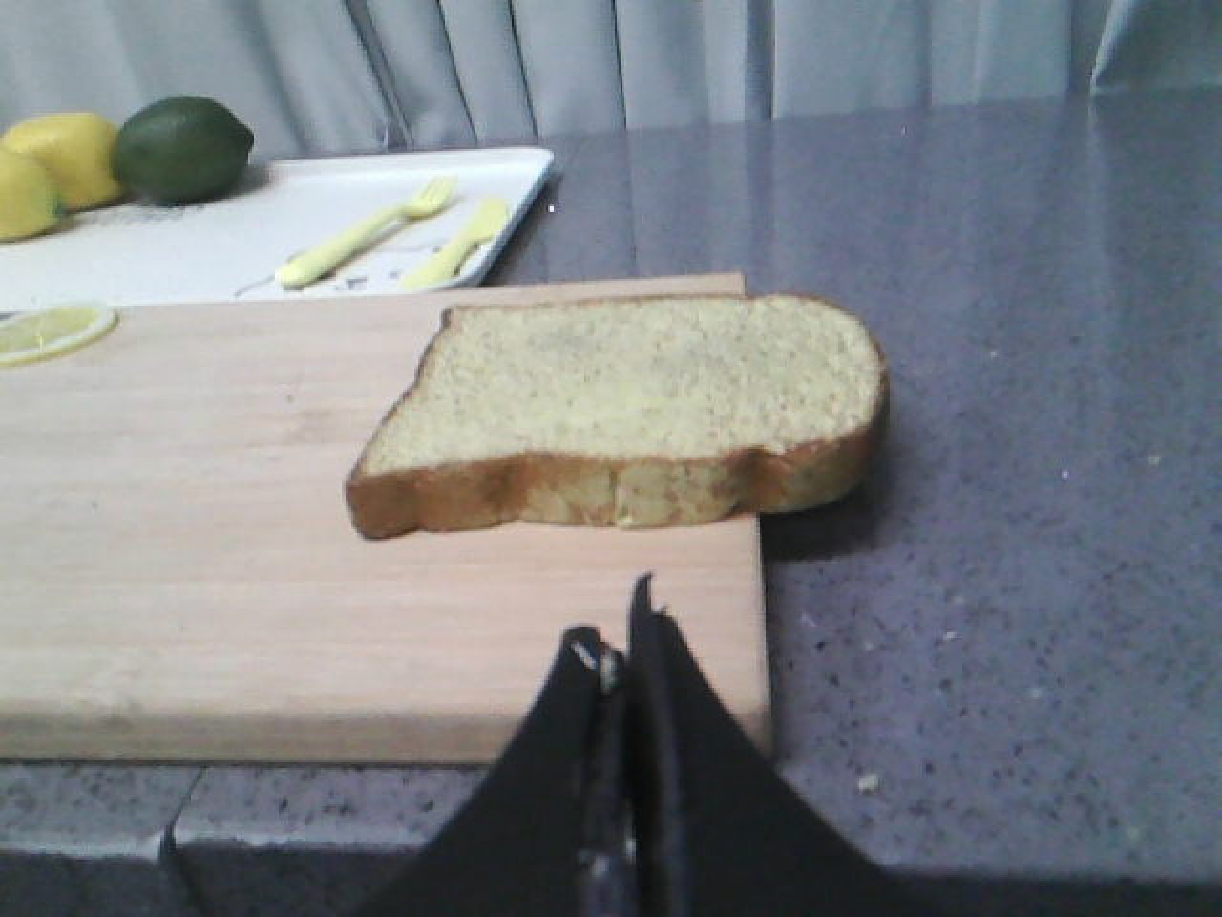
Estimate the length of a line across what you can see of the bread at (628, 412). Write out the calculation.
Real size ≈ 13.8 cm
Opposite edges: (383, 423), (885, 402)
Size in pixels = sqrt((885 - 383)^2 + (423 - 402)^2) = 502 px
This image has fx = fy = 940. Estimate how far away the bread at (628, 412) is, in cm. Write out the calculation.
Distance = focal length * real size / size in pixels = 940 * 13.8 / 502 = 25.8 cm
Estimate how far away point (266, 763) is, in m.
0.206
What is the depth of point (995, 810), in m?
0.177
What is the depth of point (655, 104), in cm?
70.9
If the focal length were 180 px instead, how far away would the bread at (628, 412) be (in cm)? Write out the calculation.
Distance = focal length * real size / size in pixels = 180 * 13.8 / 502 = 4.9 cm
